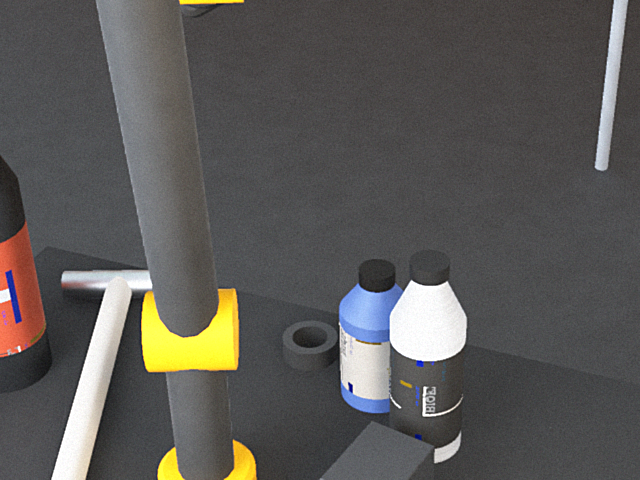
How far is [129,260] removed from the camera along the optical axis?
242.1 cm

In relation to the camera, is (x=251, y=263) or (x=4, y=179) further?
(x=251, y=263)

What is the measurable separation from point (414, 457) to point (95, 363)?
0.307 metres

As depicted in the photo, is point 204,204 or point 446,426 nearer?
point 204,204

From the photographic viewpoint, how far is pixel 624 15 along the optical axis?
2.485m

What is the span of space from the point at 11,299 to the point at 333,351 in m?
0.282

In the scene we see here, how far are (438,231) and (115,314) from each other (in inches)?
58.13

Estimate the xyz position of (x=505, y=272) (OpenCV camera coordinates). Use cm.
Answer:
(37.3, 6.5, 234.7)

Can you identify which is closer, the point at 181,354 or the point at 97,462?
the point at 181,354

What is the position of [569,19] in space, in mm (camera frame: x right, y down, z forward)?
(736, -650, 3446)

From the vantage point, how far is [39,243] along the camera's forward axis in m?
2.486

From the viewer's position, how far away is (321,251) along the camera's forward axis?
243.0cm

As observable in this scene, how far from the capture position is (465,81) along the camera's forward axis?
10.190 feet

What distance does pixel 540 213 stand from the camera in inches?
99.75

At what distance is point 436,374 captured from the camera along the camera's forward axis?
0.886 m

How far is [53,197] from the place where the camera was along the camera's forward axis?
8.688ft

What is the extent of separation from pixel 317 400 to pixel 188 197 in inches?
13.84
